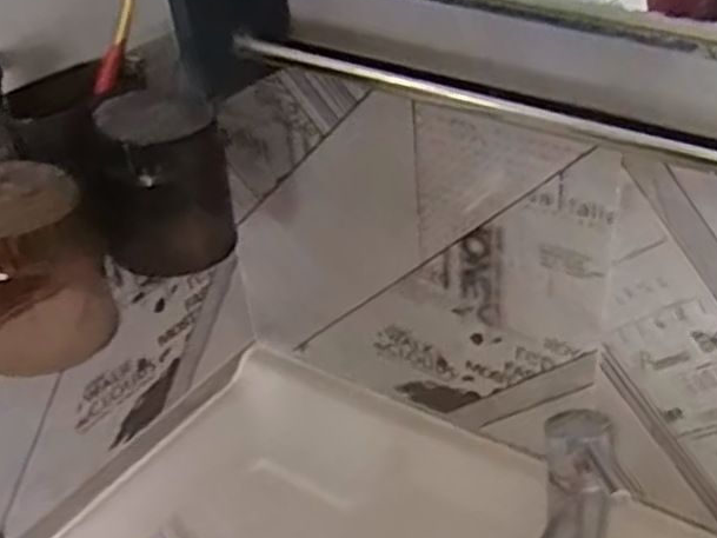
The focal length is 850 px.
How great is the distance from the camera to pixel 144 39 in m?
0.625

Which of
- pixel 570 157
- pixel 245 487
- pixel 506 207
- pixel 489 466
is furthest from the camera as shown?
pixel 245 487

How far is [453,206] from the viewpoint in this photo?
59.2 centimetres

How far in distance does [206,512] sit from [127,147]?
0.375m

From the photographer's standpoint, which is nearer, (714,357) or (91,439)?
(714,357)

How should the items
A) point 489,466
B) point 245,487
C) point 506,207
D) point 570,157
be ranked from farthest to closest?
point 245,487 > point 489,466 > point 506,207 > point 570,157

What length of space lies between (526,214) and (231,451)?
0.372 m

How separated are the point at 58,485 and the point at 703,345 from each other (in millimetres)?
493

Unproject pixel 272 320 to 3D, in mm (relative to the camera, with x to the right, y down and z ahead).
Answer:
(-77, 50, 809)

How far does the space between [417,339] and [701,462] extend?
240 mm

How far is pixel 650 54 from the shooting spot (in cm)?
45.4

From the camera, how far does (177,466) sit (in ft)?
2.492

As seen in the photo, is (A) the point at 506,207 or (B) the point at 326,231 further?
(B) the point at 326,231

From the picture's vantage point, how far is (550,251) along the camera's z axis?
0.554m

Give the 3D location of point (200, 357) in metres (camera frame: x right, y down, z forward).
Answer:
(-0.136, 0.079, 0.769)

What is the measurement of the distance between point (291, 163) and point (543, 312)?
0.724 ft

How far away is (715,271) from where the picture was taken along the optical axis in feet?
1.613

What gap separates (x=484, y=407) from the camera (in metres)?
0.680

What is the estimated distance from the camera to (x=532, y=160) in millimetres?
532

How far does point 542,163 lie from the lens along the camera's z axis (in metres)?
0.530

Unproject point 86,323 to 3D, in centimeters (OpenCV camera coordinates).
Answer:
(-15.7, 3.3, 52.2)

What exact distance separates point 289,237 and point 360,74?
0.266 metres

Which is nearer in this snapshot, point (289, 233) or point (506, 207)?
point (506, 207)
